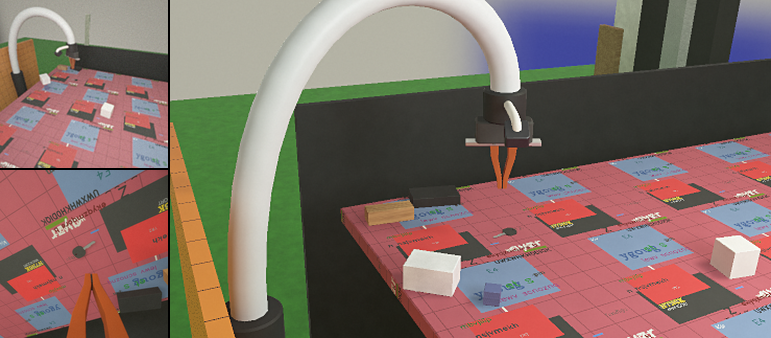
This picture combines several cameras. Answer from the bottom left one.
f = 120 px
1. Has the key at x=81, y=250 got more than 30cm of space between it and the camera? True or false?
false
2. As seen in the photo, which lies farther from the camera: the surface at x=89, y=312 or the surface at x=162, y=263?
the surface at x=89, y=312
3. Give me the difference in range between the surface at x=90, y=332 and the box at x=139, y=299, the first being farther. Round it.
35cm
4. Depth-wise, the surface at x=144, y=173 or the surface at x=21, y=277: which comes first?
the surface at x=144, y=173
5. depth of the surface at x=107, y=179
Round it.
19cm
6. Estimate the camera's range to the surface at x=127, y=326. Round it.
58cm
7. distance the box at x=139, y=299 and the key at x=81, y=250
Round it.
18cm
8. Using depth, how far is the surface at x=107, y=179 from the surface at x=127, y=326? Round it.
62cm
